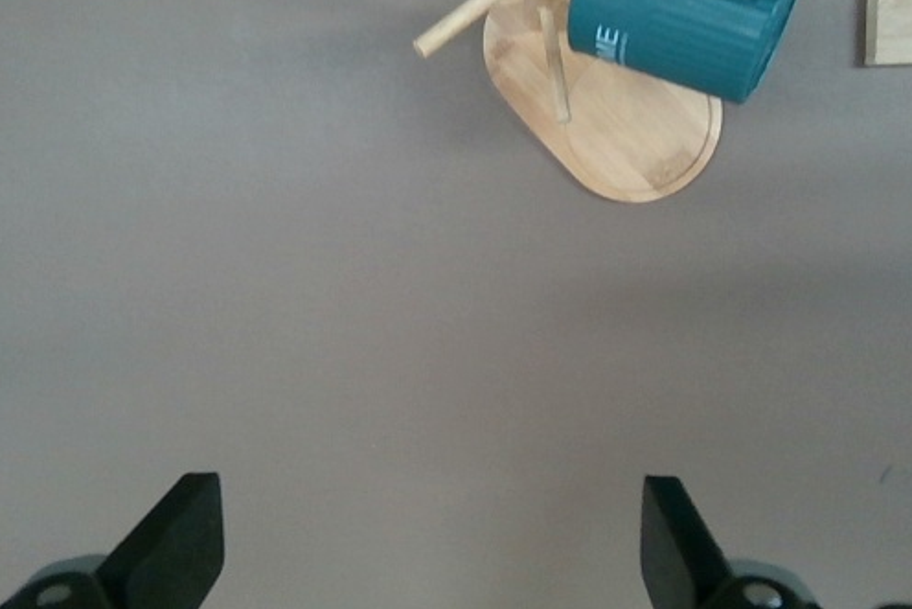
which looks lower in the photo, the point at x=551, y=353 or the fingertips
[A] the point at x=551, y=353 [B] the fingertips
B
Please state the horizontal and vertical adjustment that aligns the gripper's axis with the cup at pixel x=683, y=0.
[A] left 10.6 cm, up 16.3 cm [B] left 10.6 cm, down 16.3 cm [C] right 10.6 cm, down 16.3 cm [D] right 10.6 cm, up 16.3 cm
D
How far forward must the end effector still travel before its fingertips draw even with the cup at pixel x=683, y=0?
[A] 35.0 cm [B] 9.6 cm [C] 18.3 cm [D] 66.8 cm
C
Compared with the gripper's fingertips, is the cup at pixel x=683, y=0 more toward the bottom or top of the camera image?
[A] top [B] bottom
A
